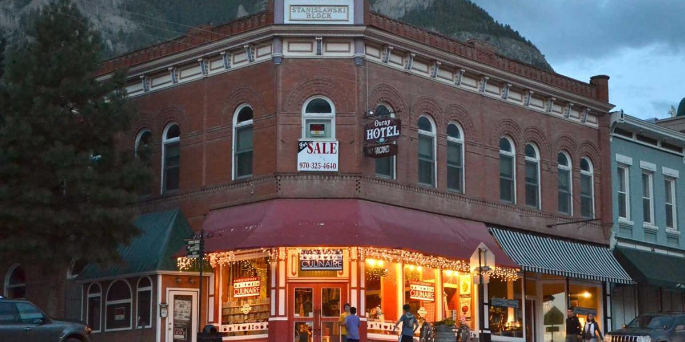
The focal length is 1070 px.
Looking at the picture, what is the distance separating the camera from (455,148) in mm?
34688

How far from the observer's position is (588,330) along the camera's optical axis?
106ft

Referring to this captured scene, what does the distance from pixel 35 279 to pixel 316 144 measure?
12263 millimetres

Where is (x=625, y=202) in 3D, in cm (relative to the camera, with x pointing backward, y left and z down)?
(-4131, -1089, 122)

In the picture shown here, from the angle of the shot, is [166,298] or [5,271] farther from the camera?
[5,271]

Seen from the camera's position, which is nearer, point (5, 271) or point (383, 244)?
point (383, 244)

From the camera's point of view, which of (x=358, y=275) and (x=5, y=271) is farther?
(x=5, y=271)

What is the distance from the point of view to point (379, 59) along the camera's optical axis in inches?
1267

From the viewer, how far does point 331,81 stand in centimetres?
3142

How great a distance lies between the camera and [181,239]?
32625 millimetres

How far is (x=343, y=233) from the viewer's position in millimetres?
29656

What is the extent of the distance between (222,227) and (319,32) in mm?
6381

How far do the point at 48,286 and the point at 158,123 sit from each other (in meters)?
6.42

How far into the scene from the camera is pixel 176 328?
1262 inches

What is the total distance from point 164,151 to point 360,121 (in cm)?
734

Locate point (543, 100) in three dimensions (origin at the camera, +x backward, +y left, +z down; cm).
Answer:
(-3791, -711, -249)

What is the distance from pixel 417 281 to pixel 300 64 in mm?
7618

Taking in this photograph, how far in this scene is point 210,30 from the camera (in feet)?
110

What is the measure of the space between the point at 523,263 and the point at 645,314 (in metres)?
4.07

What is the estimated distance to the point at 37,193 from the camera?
29.4 m

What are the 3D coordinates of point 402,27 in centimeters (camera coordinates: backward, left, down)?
(-3309, -184, -443)
